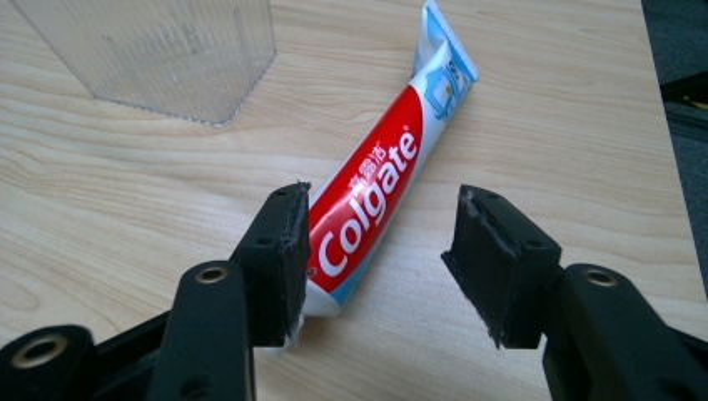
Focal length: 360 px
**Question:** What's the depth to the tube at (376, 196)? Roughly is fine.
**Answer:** 0.14 metres

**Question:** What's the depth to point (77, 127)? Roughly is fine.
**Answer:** 0.22 metres

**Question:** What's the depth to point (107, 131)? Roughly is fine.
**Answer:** 0.22 metres

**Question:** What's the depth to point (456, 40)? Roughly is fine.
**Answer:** 0.21 metres

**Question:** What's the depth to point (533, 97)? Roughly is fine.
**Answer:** 0.22 metres

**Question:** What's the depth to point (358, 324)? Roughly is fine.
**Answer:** 0.15 metres

